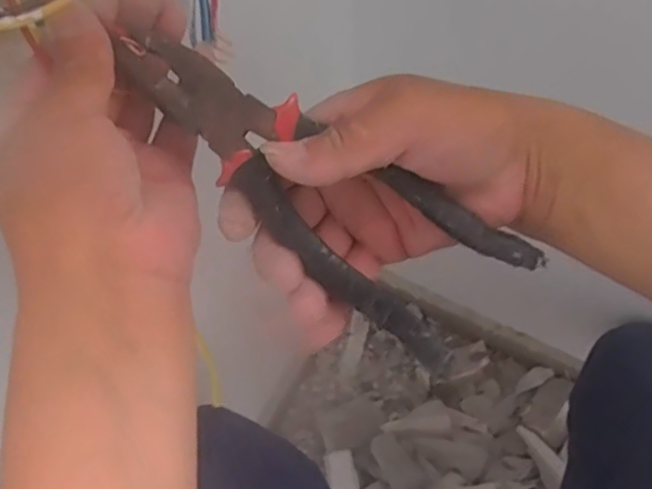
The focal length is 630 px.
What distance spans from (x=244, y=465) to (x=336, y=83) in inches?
13.02

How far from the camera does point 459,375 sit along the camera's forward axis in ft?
2.855

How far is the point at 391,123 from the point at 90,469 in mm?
168

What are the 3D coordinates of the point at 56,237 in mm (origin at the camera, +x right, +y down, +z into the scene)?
(-92, -2, 214)

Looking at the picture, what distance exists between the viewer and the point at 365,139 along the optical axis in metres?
0.251

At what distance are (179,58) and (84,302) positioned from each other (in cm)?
11.5

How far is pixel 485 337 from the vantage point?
0.876 meters

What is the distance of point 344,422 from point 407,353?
13.3cm

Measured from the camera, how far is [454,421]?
804mm

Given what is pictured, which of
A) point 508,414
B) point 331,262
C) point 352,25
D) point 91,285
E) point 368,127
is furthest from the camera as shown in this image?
point 508,414

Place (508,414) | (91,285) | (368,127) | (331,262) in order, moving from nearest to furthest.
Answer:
(91,285) → (368,127) → (331,262) → (508,414)

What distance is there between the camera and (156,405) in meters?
0.230

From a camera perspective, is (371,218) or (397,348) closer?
(371,218)

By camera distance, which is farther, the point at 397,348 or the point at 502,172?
the point at 397,348

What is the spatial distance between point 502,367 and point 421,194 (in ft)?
2.189

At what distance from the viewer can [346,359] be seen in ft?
2.796

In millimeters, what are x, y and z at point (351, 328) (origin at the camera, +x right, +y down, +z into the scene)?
(35, 117, 868)

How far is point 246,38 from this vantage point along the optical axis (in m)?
0.545

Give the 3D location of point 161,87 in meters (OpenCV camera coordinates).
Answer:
(-0.070, -0.067, 0.268)

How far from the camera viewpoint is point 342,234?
299mm

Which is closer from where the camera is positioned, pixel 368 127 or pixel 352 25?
pixel 368 127

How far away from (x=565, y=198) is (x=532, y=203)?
0.014m

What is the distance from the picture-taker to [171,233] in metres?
0.243
